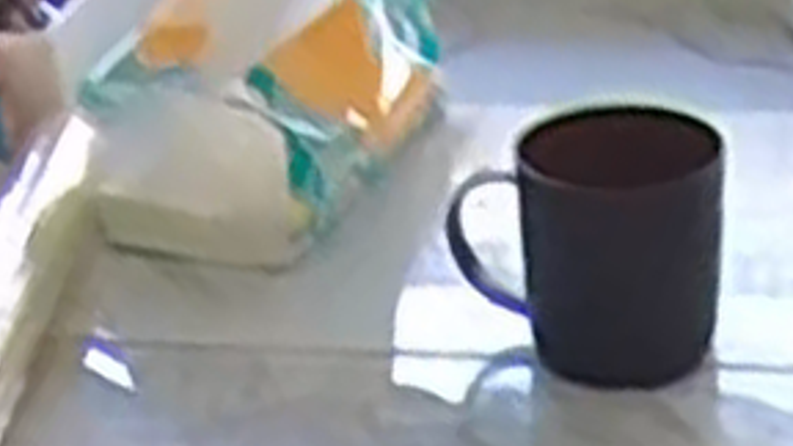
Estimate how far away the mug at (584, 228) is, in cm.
82.9
